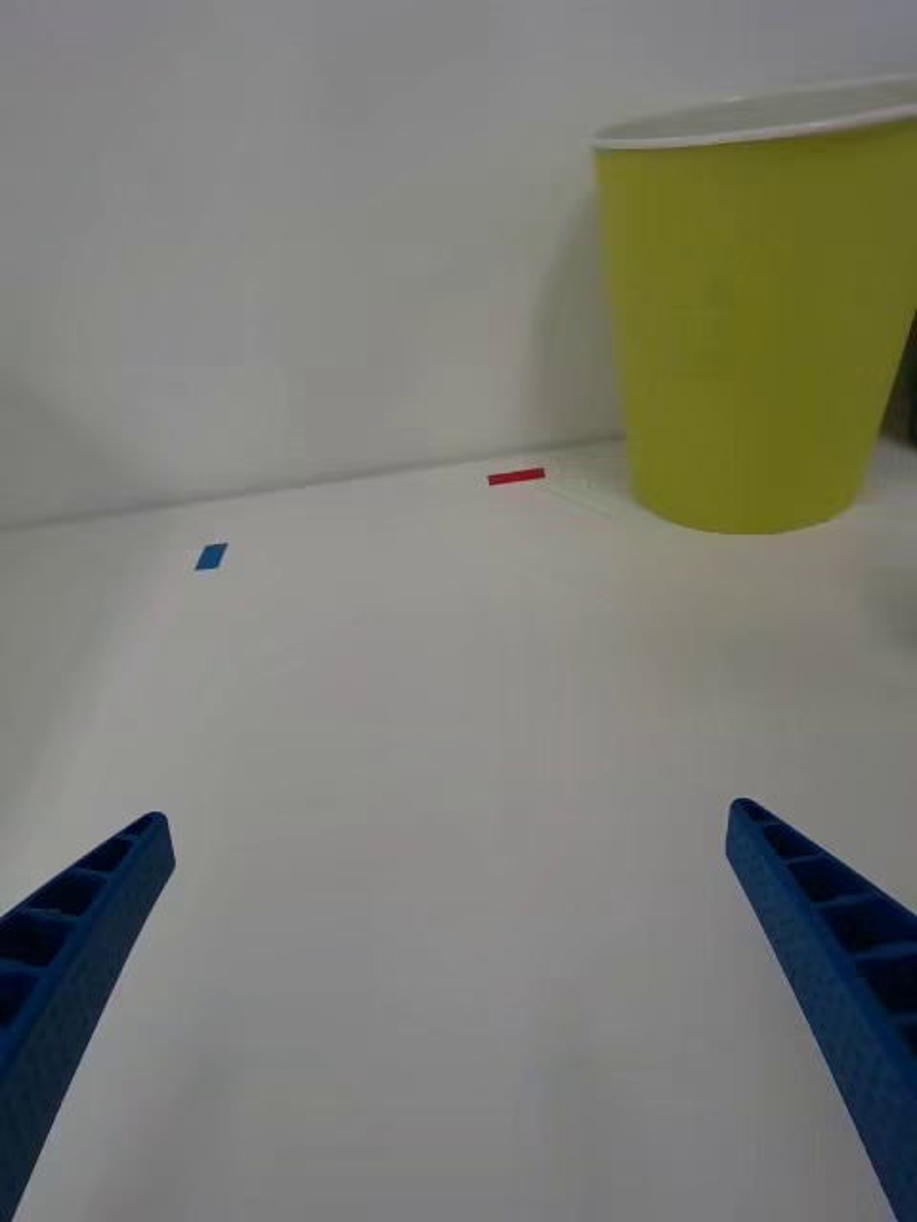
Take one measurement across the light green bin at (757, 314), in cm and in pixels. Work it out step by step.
True span: about 28.6 cm
Edge pixels: (753, 98), (789, 532)
Span in the image = sqrt((789 - 753)^2 + (532 - 98)^2) = 435 px
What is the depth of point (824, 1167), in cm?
19.9
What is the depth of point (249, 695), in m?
0.43
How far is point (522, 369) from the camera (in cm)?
59.7
